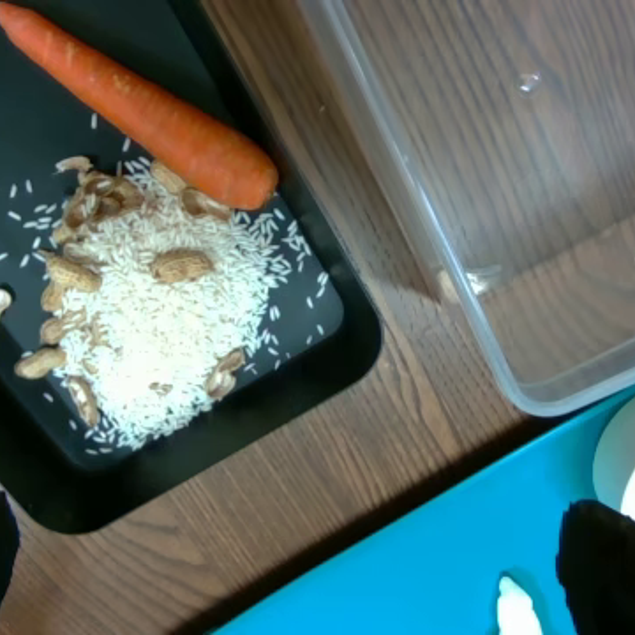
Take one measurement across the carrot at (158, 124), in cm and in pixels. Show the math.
Actual span: about 12.8 cm
Endpoints: (5, 33), (273, 193)
Apparent span = sqrt((273 - 5)^2 + (193 - 33)^2) = 312 px
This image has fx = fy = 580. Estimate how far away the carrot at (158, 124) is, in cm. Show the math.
Distance = focal length * actual span / apparent span = 580 * 12.8 / 312 = 23.8 cm
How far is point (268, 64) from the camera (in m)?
0.256
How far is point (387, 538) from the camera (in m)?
0.330
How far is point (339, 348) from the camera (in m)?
0.291
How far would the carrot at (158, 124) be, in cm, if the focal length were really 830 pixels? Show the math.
Distance = focal length * actual span / apparent span = 830 * 12.8 / 312 = 34.1 cm
